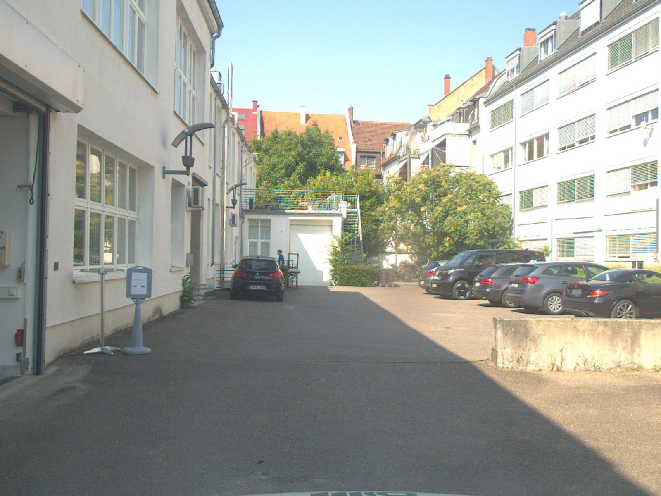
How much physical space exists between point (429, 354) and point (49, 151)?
5966 millimetres

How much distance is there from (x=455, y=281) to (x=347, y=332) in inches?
524

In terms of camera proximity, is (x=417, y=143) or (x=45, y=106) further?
(x=417, y=143)

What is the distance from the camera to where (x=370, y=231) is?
48.8 m

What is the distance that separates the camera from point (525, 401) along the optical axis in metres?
7.07

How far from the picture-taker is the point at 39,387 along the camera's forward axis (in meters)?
7.50

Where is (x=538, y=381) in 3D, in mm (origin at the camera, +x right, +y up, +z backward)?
(2538, -1552, -8154)

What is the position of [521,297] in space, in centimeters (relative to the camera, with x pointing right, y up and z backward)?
(545, -135, -1904)

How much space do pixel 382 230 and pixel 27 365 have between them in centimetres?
3680

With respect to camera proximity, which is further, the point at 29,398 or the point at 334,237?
the point at 334,237

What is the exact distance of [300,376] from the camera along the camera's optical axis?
321 inches

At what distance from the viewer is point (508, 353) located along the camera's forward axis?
892cm

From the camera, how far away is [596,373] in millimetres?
8892

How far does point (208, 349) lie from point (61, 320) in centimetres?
213

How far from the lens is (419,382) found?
7.91m

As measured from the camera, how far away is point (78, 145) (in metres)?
11.1

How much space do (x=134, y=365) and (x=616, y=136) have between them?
100 feet

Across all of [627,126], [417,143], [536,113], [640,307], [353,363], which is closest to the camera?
[353,363]

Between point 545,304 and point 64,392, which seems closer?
point 64,392

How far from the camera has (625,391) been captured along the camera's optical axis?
25.1 ft

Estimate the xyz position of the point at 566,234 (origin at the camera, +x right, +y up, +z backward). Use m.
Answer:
(13.34, 0.72, -37.74)

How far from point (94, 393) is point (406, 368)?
3.86m

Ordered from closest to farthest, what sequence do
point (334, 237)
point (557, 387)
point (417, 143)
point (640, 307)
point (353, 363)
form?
point (557, 387)
point (353, 363)
point (640, 307)
point (334, 237)
point (417, 143)
